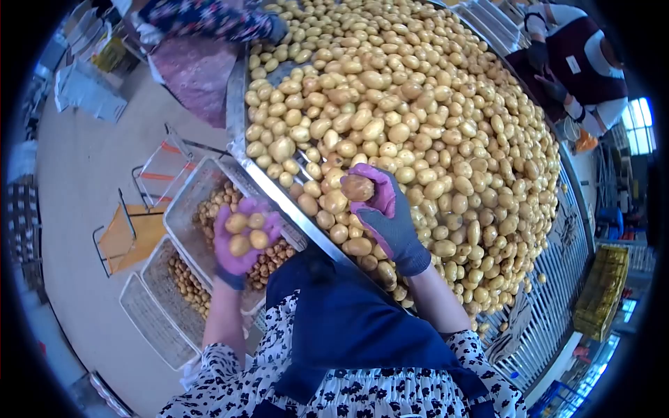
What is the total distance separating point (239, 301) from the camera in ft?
1.174

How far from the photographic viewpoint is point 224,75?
1.499ft

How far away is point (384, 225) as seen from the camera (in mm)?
268

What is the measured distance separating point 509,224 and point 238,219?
56.4cm

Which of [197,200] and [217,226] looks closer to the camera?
[217,226]

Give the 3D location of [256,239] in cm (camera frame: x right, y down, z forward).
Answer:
(-14.3, 6.7, 37.5)

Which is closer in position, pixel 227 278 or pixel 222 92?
pixel 227 278

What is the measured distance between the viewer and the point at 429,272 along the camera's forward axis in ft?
0.931

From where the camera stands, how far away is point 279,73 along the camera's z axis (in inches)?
20.99

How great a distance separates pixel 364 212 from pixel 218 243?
262mm

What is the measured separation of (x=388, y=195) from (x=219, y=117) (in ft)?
2.118

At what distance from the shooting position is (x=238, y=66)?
0.472m

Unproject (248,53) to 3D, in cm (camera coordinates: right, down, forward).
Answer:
(-26.1, -45.5, 49.4)

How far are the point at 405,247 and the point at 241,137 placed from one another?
423 mm

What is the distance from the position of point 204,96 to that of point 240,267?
18.35 inches

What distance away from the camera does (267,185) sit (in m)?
0.458

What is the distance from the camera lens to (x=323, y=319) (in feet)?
0.703

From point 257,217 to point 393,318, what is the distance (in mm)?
285

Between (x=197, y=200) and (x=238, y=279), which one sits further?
(x=197, y=200)

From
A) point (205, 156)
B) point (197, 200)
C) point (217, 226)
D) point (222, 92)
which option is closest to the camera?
point (217, 226)

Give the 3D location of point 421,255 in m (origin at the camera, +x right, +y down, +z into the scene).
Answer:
(0.124, 0.075, 0.284)

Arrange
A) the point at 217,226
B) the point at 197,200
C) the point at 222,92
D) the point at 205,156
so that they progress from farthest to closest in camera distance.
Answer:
the point at 197,200, the point at 205,156, the point at 222,92, the point at 217,226

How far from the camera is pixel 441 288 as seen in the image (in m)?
0.283
